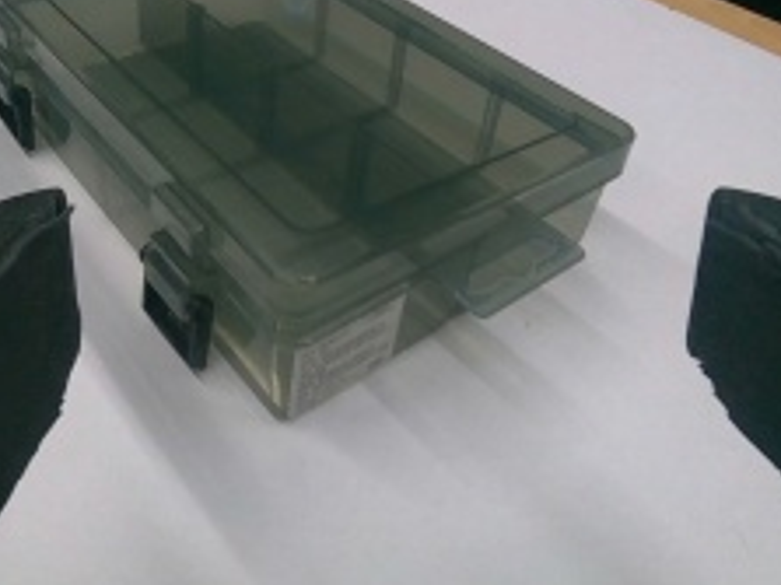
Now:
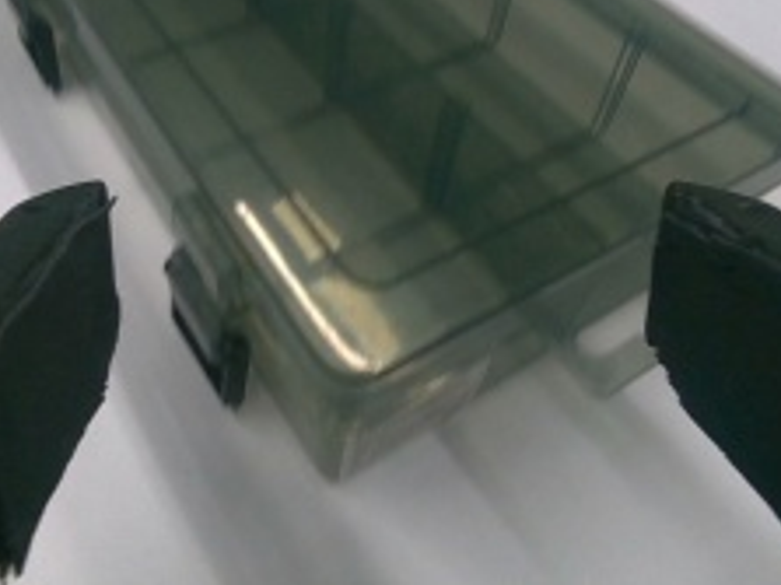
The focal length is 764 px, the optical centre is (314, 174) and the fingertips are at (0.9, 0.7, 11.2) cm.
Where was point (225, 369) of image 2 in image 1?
[193, 329]
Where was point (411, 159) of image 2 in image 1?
[331, 191]
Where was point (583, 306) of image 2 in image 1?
[467, 262]
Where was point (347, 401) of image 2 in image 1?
[297, 312]
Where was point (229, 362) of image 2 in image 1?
[196, 321]
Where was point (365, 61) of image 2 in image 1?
[294, 122]
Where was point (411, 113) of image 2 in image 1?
[330, 154]
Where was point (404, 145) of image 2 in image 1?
[326, 182]
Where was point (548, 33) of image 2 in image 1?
[432, 95]
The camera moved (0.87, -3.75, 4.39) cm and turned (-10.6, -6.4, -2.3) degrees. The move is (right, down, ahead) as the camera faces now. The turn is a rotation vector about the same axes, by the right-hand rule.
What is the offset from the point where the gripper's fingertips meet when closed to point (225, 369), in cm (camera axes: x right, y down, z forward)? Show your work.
In image 1: (193, 329)
Lens distortion: small
Corrected for the turn = (193, 329) rotated by (10.6, 6.4, 2.3) degrees = (278, 181)
Shift in y = 181 - 369 = -188 px
Pixels from centre = 181 - 174 = 7 px
Depth = (focal length * move down - pixels from centre * move ahead) / shift = (764 * (-3.75) - 7 * 4.39) / (-188) = (-2865 - 30.73) / (-188) = -2895.73 / (-188) = 15.4 cm
Right of the camera = (x - centre x) * depth / focal length = (225 - 314) * 15.4 / 764 = -1.8 cm
Down from the camera = (y - centre y) * depth / focal length = (369 - 174) * 15.4 / 764 = 3.9 cm
Offset = (right, down, depth) - fingertips = (-1.8, 3.9, 15.4) - (0.9, 0.7, 11.2) = (-2.7, 3.2, 4.2) cm
Would closing now pinch that exact spot? no
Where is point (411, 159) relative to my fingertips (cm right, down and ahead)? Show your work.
In image 1: (331, 191)
Lens distortion: small
Corrected for the turn = (331, 191) rotated by (10.6, 6.4, 2.3) degrees = (420, 50)
Shift in y = 50 - 159 = -109 px
Pixels from centre = 50 - 174 = -124 px
Depth = (focal length * move down - pixels from centre * move ahead) / shift = (764 * (-3.75) - (-124) * 4.39) / (-109) = (-2865 - (-544.36)) / (-109) = -2320.64 / (-109) = 21.3 cm
Right of the camera = (x - centre x) * depth / focal length = (411 - 314) * 21.3 / 764 = 2.7 cm
Down from the camera = (y - centre y) * depth / focal length = (159 - 174) * 21.3 / 764 = -0.4 cm
Offset = (right, down, depth) - fingertips = (2.7, -0.4, 21.3) - (0.9, 0.7, 11.2) = (1.8, -1.1, 10.1) cm
Would closing now pinch that exact spot? no
